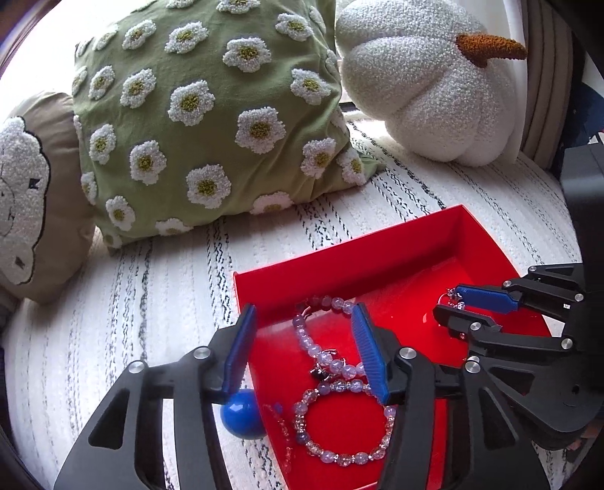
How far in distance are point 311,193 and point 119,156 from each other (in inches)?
8.68

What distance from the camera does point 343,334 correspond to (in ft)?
0.562

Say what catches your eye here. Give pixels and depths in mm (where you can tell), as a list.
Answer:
- red tray [339,256]: 165 mm
- beige cushion [30,196]
- green daisy cushion [204,112]: 174 mm
- white pumpkin cushion [423,86]: 208 mm
- blue ball [242,414]: 102 mm

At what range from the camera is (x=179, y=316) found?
19.4cm

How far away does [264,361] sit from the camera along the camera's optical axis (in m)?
0.163

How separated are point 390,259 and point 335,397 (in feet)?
0.391

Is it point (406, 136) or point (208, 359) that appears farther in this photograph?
point (406, 136)

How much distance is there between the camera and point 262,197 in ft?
0.749

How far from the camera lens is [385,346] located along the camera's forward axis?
8.1 centimetres

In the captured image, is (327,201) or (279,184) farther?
(327,201)

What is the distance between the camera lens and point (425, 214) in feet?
0.788

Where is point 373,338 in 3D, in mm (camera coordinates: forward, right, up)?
(86, 29, -36)

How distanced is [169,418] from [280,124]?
0.285 meters

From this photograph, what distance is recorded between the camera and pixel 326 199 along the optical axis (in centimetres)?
26.8

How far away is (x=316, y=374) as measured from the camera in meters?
0.144

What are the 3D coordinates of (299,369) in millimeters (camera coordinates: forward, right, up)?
(157, -1, -89)

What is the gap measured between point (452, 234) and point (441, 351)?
111 millimetres

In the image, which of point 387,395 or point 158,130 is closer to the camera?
point 387,395
